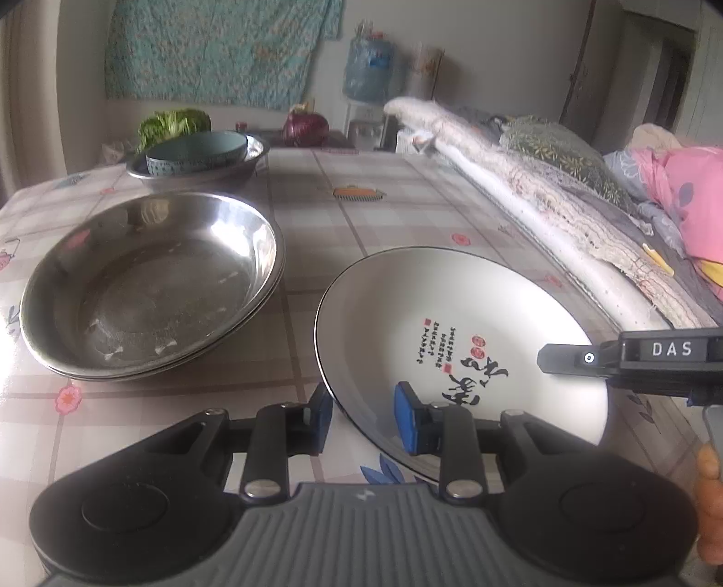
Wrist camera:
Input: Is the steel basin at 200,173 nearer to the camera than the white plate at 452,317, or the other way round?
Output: The white plate is closest.
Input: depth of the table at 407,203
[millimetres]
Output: The table at 407,203 sits about 394 mm away.
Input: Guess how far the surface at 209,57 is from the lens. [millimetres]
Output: 1469 mm, roughly.
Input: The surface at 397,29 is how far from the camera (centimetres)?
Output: The surface at 397,29 sits about 158.5 cm away.
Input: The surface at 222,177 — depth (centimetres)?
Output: Close to 30.4 cm.
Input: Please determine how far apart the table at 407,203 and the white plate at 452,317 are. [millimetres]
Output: It's about 214 mm.
